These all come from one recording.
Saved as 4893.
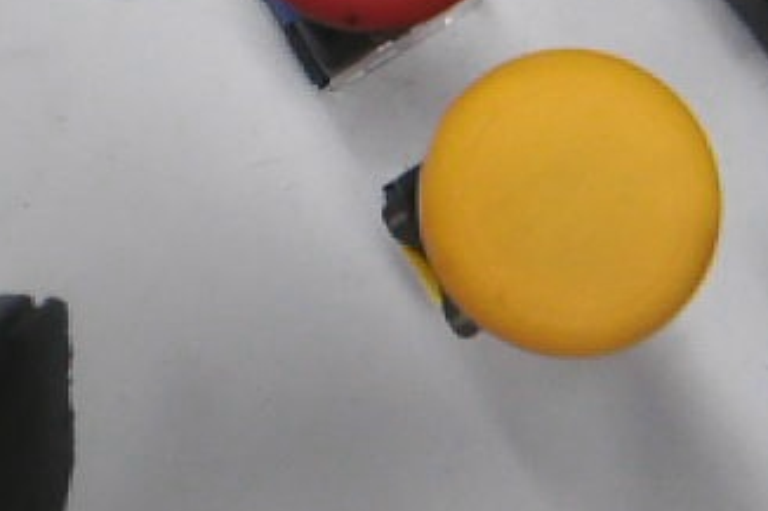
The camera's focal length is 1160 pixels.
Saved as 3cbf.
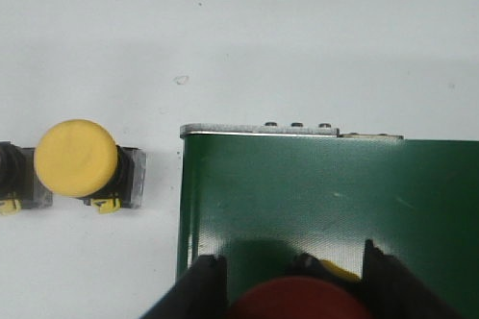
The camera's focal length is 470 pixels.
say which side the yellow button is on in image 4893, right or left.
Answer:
right
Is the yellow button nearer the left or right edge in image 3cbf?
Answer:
left
